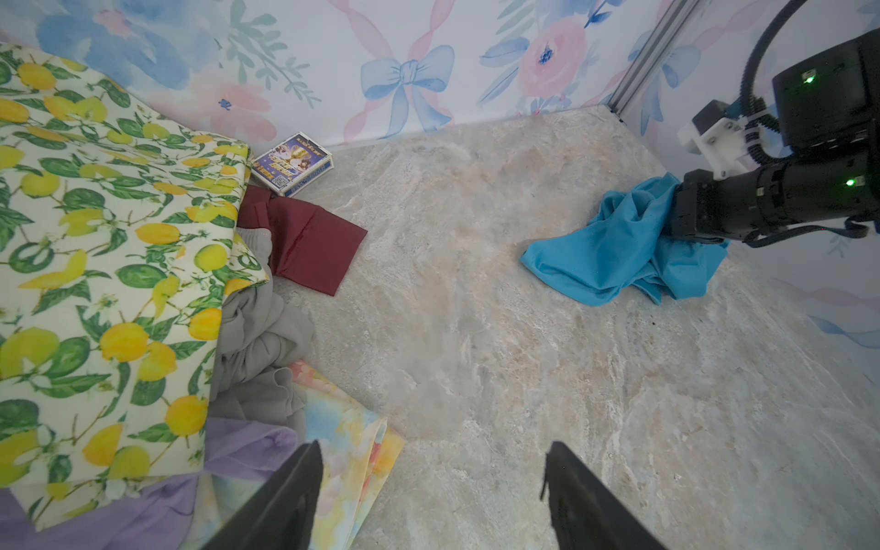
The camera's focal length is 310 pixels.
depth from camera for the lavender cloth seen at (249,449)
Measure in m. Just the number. 0.225
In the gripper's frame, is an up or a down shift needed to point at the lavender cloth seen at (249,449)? down
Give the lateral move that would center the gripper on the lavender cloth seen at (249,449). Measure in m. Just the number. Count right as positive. -0.133
